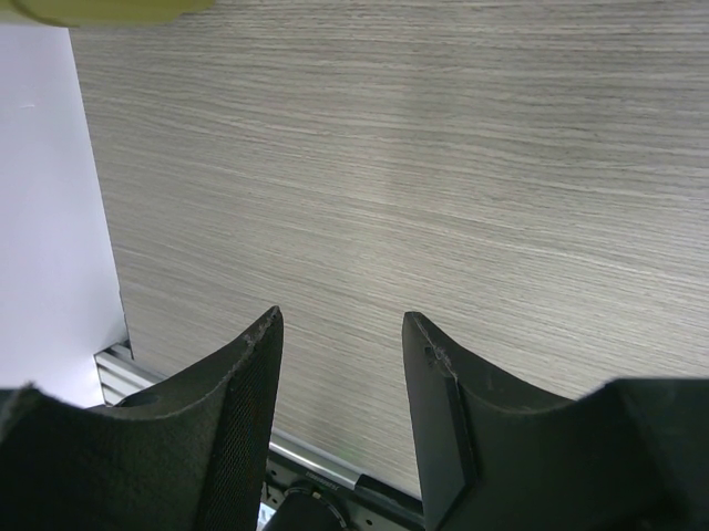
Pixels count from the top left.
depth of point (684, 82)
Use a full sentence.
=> The distance between the lens and point (684, 82) is 17.9 centimetres.
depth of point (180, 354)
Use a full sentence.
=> The distance between the lens and point (180, 354) is 42.6 centimetres.
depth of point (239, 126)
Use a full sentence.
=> The distance between the lens and point (239, 126) is 29.2 centimetres.
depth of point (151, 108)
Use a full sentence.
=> The distance between the lens and point (151, 108) is 32.3 centimetres.
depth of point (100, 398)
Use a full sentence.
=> The distance between the lens and point (100, 398) is 53.8 centimetres.
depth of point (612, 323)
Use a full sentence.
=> The distance between the lens and point (612, 323) is 22.7 centimetres.
